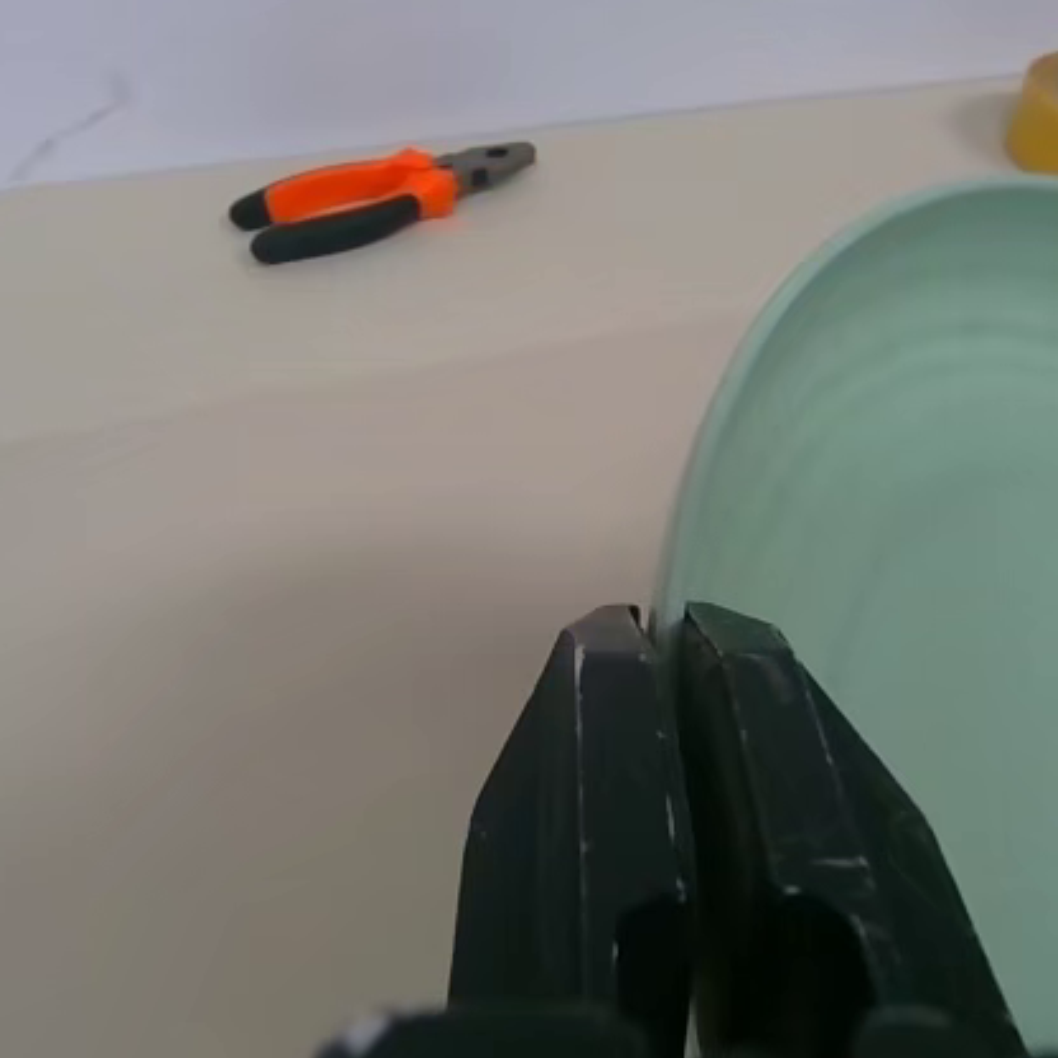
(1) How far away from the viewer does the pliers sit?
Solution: 43.4 centimeters.
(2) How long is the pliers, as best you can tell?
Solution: 13.0 centimeters.
